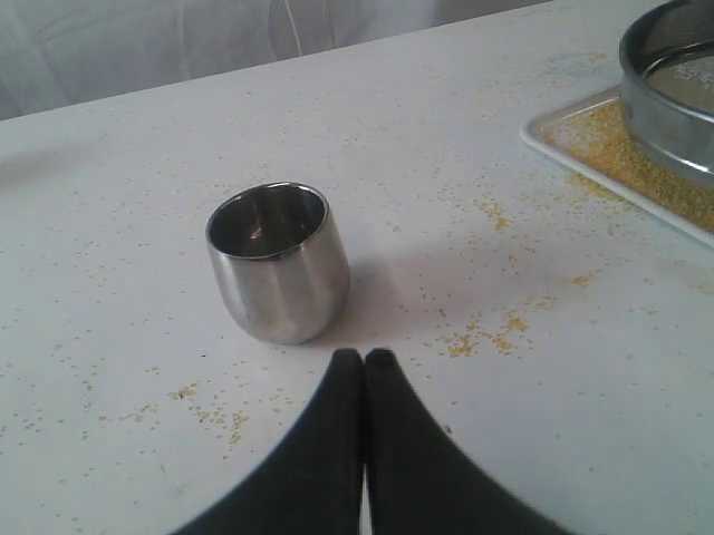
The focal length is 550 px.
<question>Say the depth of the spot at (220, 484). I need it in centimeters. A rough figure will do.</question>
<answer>Roughly 26 cm from the viewpoint.</answer>
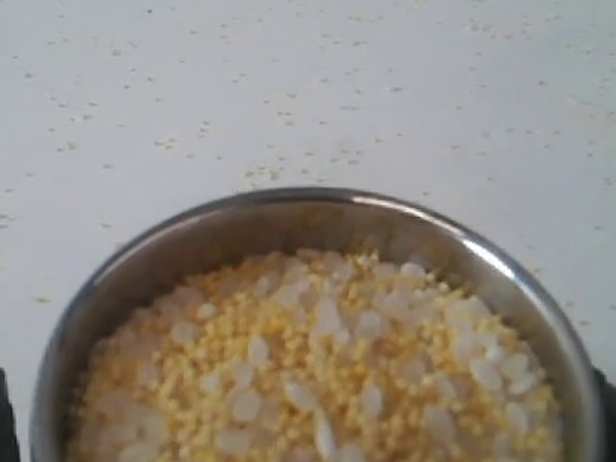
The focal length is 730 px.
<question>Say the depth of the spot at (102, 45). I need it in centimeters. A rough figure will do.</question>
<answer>Roughly 30 cm from the viewpoint.</answer>
